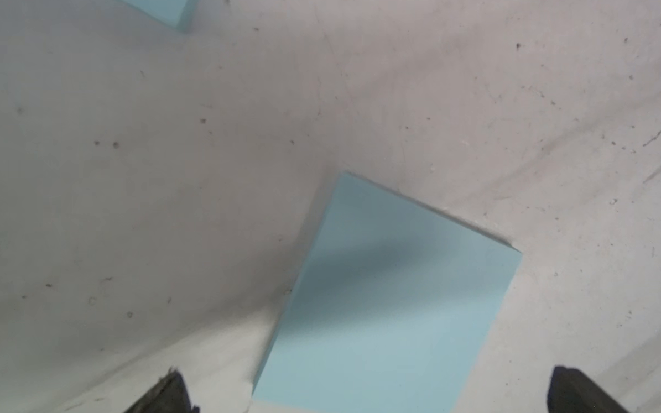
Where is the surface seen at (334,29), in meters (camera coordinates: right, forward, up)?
(0.002, 0.104, 0.048)

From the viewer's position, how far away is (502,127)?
4.91 inches

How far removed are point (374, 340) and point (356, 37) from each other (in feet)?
0.32

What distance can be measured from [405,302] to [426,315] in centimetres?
1.1

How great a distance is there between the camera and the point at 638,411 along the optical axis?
185 mm

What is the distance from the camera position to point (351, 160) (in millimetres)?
117

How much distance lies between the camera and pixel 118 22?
95mm

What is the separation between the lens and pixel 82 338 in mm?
118

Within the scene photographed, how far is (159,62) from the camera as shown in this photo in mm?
99

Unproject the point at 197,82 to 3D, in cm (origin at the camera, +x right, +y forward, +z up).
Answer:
(-3.6, 10.2, 3.2)

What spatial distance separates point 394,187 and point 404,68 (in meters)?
0.04

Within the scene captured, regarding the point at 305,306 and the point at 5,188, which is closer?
the point at 5,188

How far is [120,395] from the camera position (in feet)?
0.41

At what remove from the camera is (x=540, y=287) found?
149mm

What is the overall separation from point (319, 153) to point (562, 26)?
0.307 ft

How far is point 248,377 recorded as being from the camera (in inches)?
5.22

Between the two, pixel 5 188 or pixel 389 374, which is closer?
pixel 5 188

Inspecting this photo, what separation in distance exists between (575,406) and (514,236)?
2.68 inches

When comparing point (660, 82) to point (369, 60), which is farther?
point (660, 82)

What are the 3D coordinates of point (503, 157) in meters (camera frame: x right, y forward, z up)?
(0.063, 0.128, 0.017)

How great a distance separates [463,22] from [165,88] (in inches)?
3.55
